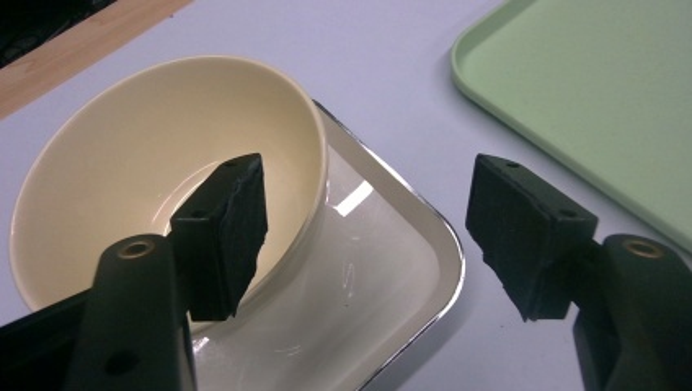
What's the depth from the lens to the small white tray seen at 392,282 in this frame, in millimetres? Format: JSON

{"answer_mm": 169}

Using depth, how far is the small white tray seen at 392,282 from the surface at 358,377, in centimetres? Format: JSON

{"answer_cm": 4.4}

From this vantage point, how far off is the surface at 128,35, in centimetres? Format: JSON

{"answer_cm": 31.6}

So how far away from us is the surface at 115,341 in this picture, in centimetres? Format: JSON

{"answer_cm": 5.2}

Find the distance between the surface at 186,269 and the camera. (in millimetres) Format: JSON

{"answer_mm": 75}

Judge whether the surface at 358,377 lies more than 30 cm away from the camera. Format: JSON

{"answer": false}

